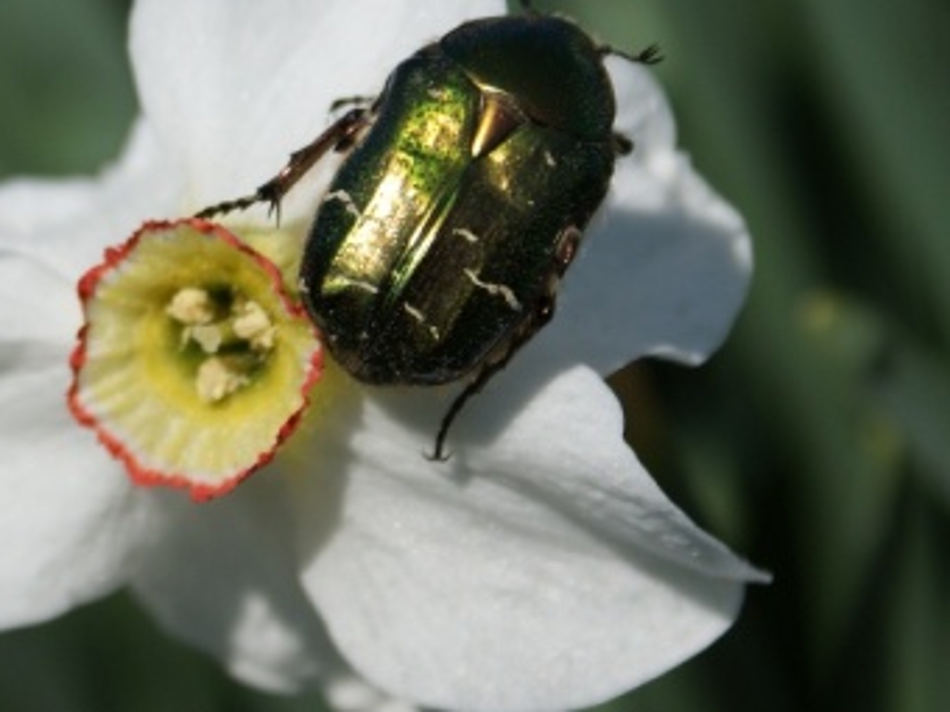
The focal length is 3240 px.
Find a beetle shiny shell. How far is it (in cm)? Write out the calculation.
Pixel: (459, 202)
Opposite edges: (347, 369), (571, 23)
Size in pixels = √((571 - 347)² + (369 - 23)²) = 412 px
True size ≈ 1.7 cm
Depth = focal length × true size / size in pixels = 3240 × 1.7 / 412 = 13.4 cm
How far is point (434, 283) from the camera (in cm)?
13.0
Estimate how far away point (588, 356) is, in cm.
13.6
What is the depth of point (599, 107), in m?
0.135
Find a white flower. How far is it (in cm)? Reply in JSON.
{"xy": [350, 490], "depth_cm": 14.3}
